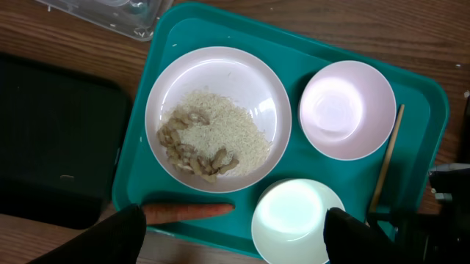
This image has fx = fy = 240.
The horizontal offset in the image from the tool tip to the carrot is 0.092 m left.
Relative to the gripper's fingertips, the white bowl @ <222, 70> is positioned 0.017 m left, 0.008 m up and 0.246 m forward.
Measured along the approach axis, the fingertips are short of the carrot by 0.154 m.
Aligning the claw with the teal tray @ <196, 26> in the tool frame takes 0.051 m left and 0.061 m up.
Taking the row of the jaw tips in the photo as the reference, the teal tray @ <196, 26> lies above it.
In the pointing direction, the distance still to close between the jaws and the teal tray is 0.271 m.
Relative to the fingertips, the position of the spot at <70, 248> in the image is lower.
